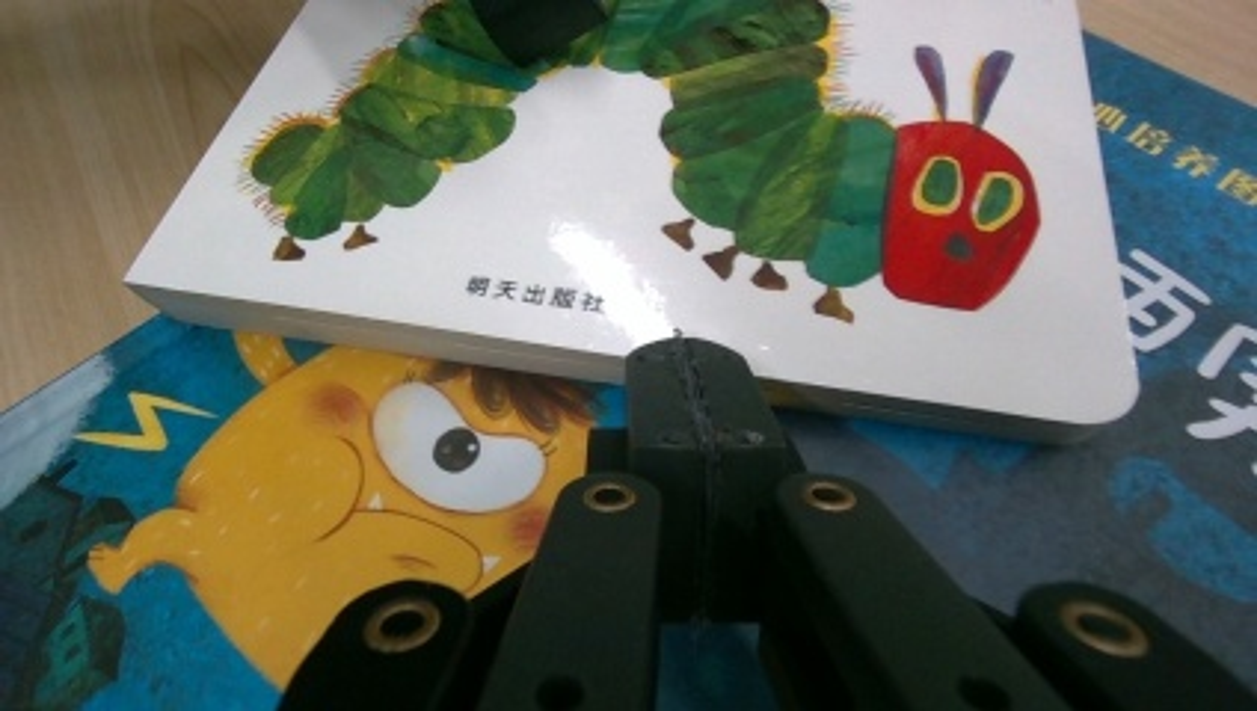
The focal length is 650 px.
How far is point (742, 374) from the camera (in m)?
0.085
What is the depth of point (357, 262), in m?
0.119
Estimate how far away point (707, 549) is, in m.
0.074
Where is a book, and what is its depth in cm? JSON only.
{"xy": [766, 191], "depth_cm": 10.4}
